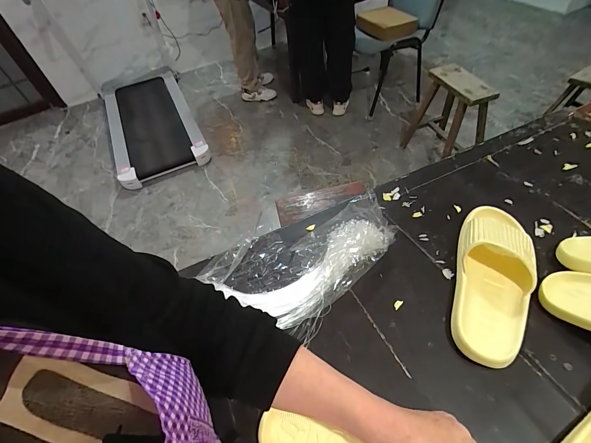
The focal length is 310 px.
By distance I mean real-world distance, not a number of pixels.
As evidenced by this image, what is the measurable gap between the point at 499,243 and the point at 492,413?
225 mm

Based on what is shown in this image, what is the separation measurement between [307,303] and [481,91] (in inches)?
65.25

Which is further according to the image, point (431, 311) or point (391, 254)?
point (391, 254)

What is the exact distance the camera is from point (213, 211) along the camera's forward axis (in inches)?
78.64

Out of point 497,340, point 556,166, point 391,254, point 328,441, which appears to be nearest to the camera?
point 328,441

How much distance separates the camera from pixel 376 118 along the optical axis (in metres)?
2.637

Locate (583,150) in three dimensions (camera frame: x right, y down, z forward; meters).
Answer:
(0.621, -0.153, 0.661)

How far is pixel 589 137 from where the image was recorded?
68.9 centimetres

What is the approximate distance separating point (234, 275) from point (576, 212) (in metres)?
0.633

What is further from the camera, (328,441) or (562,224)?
(562,224)

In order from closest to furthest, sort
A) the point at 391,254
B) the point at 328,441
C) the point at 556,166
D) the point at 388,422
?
the point at 388,422 < the point at 328,441 < the point at 391,254 < the point at 556,166

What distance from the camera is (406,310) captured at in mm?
474

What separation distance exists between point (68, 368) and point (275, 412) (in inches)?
11.36

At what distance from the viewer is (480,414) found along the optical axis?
0.385 m

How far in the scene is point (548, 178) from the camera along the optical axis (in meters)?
0.627

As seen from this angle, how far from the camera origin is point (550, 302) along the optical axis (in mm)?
438

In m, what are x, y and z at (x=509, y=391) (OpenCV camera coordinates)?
(0.274, 0.218, 0.393)

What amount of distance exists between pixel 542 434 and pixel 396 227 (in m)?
0.325

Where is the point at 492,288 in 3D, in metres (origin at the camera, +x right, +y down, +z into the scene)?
(0.300, 0.102, 0.468)

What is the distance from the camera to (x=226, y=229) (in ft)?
5.829

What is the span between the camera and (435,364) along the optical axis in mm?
422

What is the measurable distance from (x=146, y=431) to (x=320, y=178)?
196.0 cm

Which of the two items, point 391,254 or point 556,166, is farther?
point 556,166
